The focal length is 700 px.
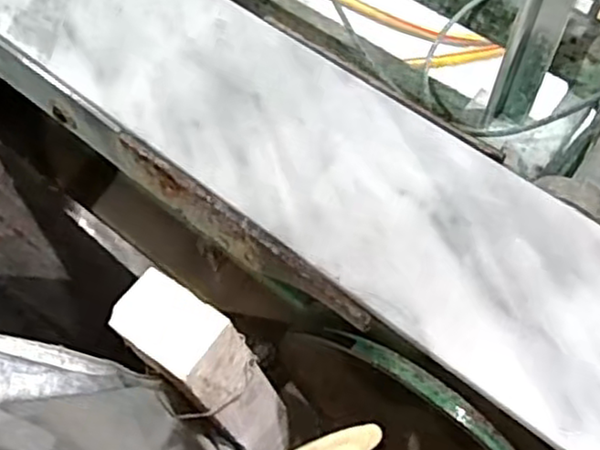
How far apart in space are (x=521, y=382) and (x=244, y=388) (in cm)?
20.8

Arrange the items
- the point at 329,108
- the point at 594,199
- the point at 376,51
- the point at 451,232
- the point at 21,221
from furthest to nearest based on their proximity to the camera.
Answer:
1. the point at 376,51
2. the point at 21,221
3. the point at 594,199
4. the point at 329,108
5. the point at 451,232

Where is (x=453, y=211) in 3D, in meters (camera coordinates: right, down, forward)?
(0.109, -0.010, 0.486)

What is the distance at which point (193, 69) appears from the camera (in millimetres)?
564

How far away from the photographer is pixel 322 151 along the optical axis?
51.5 cm

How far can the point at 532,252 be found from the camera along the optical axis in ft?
1.536

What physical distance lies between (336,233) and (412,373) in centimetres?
10.5

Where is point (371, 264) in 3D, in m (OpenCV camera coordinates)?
(0.048, 0.026, 0.464)

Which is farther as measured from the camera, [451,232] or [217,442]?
[217,442]

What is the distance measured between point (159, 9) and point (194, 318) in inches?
10.93

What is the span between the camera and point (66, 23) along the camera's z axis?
0.596 meters

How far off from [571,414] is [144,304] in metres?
0.284

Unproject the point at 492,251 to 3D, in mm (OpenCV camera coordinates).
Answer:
(132, 18, 469)

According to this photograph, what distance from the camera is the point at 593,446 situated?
40.2cm

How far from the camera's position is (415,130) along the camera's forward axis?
20.53 inches

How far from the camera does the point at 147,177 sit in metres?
0.548

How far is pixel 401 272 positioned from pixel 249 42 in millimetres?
242

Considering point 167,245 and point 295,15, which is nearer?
point 167,245

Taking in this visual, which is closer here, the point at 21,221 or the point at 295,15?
the point at 21,221

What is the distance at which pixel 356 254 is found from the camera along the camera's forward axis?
469 millimetres

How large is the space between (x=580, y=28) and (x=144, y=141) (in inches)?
28.52

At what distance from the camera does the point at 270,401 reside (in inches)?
23.18

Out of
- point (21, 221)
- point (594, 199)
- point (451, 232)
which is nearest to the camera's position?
point (451, 232)
